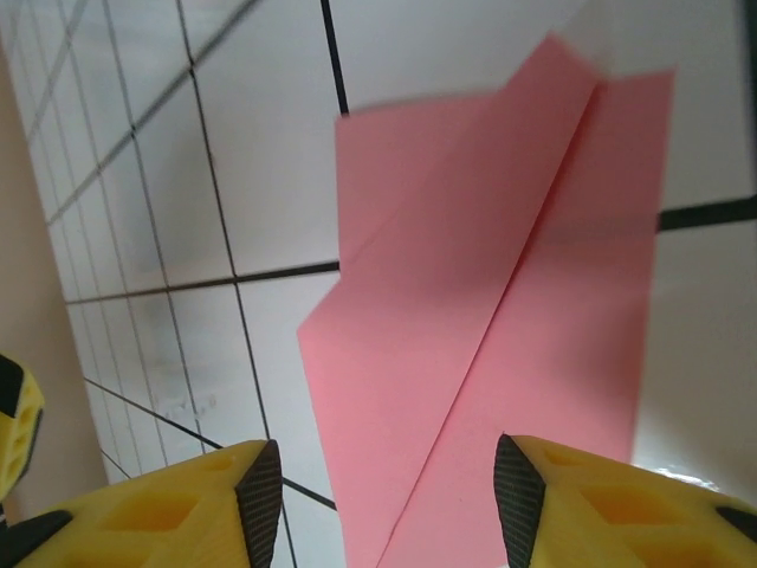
how far forward along the gripper's axis is the plane @ column 497, row 320 relative to the finger tips
Give it in centimeters. A rough figure will do.
Answer:
3 centimetres
Before grasping the plane @ column 497, row 320, does the gripper need to go left?
Answer:
no
As the gripper's camera sees it, which way, up or down, to aim at the plane @ column 497, row 320?
Answer:
up
